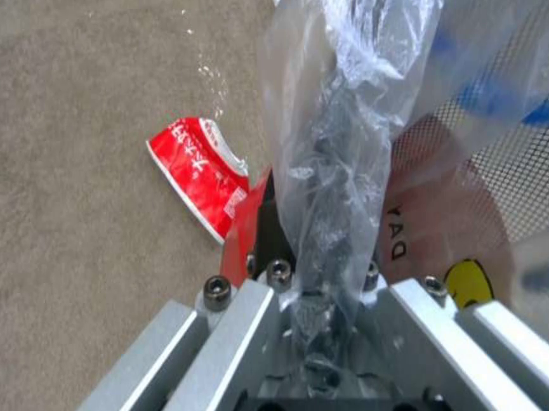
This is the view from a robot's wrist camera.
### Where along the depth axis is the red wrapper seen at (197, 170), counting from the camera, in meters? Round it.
About 0.48 meters.

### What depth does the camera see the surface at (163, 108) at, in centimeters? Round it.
About 52 centimeters.

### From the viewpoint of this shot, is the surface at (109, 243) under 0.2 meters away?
No.

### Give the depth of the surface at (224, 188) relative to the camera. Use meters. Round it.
About 0.48 meters.

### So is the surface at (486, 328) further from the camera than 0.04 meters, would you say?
Yes.

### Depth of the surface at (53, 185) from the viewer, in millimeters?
About 442 millimeters.

